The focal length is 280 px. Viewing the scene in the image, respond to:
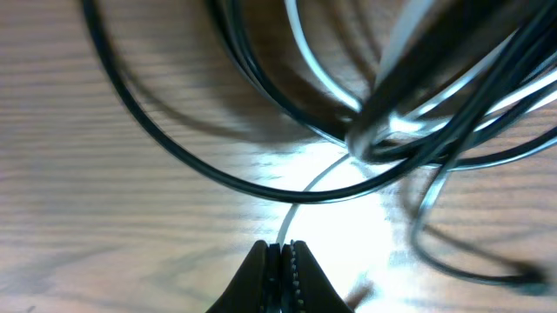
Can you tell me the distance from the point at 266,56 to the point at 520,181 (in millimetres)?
115

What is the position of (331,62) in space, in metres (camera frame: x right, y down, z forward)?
(0.017, -0.031, 0.093)

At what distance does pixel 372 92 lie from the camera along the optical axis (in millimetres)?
95

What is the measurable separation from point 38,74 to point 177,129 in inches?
1.99

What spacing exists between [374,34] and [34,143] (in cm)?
13.8

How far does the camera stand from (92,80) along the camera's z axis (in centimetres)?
9.9

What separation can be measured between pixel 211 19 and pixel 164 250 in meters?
0.120

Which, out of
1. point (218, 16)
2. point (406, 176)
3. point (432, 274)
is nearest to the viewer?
point (218, 16)

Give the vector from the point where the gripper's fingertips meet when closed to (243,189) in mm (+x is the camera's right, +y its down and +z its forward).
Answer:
(-15, -20, 22)

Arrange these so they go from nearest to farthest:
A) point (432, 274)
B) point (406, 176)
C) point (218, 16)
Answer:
point (218, 16)
point (406, 176)
point (432, 274)

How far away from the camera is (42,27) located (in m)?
0.090

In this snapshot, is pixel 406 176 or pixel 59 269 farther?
pixel 59 269

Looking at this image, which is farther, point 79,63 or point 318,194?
point 318,194

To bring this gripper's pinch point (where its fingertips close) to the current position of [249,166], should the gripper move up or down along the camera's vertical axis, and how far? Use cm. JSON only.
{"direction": "up", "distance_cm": 3.0}

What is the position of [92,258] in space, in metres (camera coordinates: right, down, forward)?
(-0.107, 0.058, 0.159)

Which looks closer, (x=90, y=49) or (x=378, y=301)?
(x=90, y=49)

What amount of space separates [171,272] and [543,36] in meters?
0.191

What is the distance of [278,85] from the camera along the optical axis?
0.322 feet

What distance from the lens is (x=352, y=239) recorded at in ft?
0.459

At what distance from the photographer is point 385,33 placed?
3.42 inches

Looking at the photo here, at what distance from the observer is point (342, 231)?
137 millimetres

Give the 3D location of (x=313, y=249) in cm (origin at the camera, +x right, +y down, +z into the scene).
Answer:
(1.7, 4.8, 14.6)

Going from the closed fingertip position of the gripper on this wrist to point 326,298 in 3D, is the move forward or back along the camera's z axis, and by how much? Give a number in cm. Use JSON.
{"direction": "back", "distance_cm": 3.6}

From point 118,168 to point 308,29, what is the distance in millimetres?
96

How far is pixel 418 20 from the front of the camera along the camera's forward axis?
0.267 ft

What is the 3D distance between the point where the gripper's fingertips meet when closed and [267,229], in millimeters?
43

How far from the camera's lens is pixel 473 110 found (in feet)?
0.302
